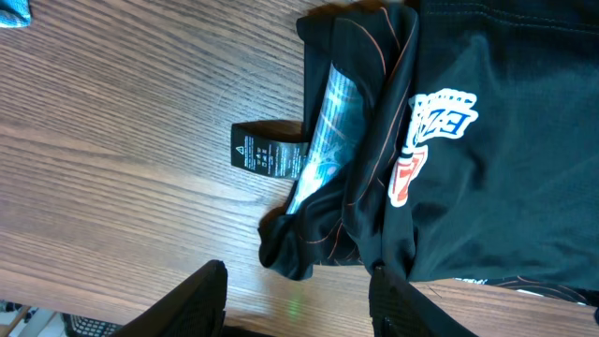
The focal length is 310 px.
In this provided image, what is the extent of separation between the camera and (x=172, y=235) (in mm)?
240

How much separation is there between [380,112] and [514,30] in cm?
6.3

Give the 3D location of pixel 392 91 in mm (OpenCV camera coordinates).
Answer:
(37, -31, 121)

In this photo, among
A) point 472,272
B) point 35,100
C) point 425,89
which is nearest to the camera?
point 425,89

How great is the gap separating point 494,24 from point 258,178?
0.474 feet

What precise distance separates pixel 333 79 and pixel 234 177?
3.69 inches

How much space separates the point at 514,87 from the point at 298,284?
0.22 meters

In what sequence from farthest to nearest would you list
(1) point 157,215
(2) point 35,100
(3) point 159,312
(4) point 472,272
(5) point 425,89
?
(1) point 157,215 → (4) point 472,272 → (2) point 35,100 → (5) point 425,89 → (3) point 159,312

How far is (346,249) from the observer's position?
0.615ft

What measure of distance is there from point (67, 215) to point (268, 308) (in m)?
0.19

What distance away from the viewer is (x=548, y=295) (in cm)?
22.7

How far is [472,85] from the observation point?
0.12 meters

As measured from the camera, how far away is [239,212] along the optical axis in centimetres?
21.9

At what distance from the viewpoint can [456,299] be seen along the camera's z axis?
271 mm

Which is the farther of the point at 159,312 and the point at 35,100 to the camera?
the point at 35,100

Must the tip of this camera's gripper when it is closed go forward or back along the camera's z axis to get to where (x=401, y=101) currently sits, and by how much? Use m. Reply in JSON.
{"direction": "forward", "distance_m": 0.027}

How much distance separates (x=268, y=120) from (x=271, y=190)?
0.05m

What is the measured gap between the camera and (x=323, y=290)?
0.908ft

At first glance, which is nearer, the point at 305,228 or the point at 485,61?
the point at 485,61

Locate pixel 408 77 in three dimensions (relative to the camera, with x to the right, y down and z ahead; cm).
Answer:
(4.2, -3.6, 11.9)

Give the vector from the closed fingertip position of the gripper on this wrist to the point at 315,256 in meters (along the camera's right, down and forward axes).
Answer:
(0.010, 0.020, 0.090)

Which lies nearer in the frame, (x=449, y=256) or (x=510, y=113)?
(x=510, y=113)

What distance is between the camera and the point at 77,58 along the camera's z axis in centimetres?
15.4

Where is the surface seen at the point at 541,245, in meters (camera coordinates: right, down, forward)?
(0.153, 0.048, 0.190)

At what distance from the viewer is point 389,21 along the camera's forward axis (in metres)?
0.12

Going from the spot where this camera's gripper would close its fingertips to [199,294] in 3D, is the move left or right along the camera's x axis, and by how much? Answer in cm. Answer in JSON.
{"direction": "left", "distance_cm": 2.3}

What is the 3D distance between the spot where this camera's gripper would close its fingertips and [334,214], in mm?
91
